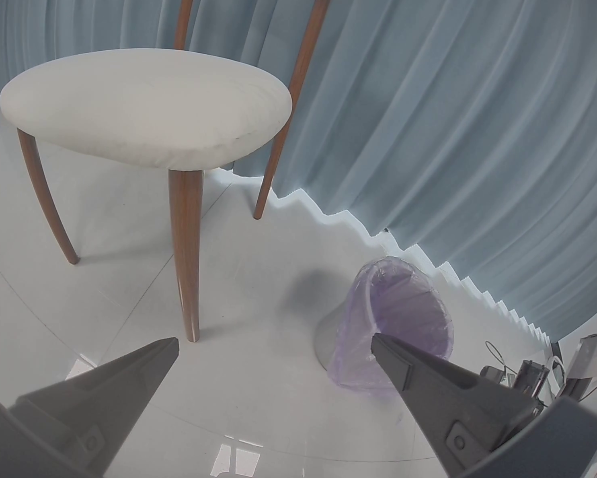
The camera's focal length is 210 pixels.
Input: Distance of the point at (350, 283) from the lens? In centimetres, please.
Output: approx. 65.3cm
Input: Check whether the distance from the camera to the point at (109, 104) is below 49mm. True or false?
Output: false
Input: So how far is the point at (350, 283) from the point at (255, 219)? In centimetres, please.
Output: approx. 36.6cm
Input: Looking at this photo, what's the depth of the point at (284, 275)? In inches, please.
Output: approx. 22.8in
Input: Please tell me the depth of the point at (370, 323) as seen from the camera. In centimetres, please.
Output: approx. 30.1cm
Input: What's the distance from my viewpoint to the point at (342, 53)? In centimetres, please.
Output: approx. 41.9cm
